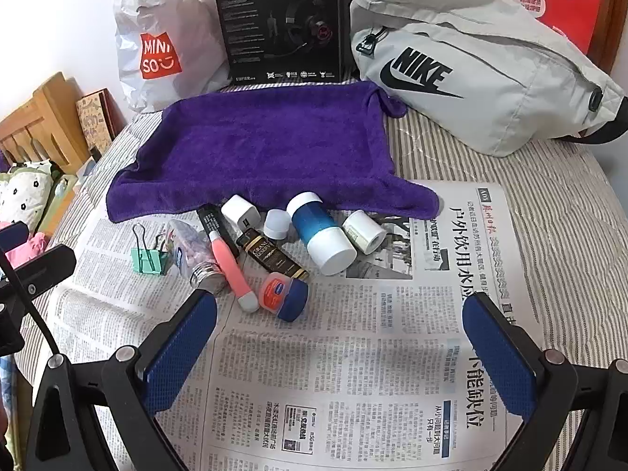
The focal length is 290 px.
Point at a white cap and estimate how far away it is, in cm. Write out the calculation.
Location: (329, 247)
Edges: (318, 231), (344, 269)
Size in pixels = sqrt((344 - 318)^2 + (269 - 231)^2) = 46 px
Real size ≈ 4.1 cm
Distance = focal length * real size / size in pixels = 290 * 4.1 / 46 = 25.8 cm
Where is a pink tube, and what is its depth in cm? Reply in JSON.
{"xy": [246, 298], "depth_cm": 22.7}
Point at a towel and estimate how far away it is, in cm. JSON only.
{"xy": [267, 145], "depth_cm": 36.9}
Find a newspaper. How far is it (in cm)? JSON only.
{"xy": [371, 396], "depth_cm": 18.3}
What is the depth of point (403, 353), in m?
0.201
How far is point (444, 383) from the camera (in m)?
0.185
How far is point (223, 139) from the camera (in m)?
0.383
